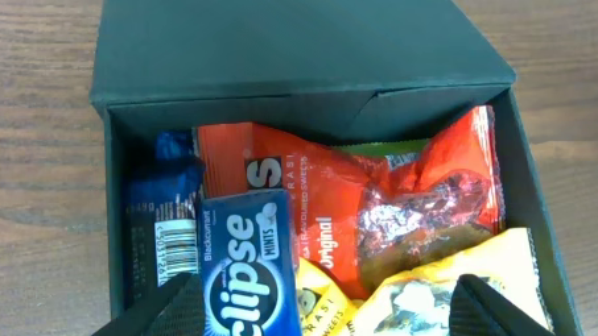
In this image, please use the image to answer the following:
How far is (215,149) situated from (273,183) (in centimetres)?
3.1

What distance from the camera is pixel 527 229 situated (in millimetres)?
209

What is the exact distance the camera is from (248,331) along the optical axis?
15.7 centimetres

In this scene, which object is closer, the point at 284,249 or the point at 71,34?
the point at 284,249

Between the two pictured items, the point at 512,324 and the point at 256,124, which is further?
the point at 256,124

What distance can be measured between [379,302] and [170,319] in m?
0.12

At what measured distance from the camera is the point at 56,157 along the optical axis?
9.31 inches

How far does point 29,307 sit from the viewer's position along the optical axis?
21.8cm

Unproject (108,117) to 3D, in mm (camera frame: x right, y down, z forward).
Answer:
(-74, -20, 170)

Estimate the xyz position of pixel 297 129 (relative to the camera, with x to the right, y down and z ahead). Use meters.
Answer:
(0.000, -0.020, 0.223)

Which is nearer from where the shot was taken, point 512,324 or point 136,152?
point 512,324

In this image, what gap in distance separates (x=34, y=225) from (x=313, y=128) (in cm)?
15.1

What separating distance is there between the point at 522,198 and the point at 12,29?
0.965ft

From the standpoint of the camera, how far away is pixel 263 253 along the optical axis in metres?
0.17

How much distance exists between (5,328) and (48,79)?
0.426 ft

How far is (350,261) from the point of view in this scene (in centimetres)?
19.5

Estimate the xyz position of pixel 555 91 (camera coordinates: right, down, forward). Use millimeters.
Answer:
(200, -60, 319)

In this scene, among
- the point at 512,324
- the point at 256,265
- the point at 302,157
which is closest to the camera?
the point at 512,324

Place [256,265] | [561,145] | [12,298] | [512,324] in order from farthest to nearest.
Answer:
[561,145]
[12,298]
[256,265]
[512,324]

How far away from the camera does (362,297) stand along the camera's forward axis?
19.7 cm

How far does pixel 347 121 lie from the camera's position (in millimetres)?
223

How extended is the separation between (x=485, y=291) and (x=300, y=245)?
0.12 meters

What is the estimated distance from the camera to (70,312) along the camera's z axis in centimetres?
22.1
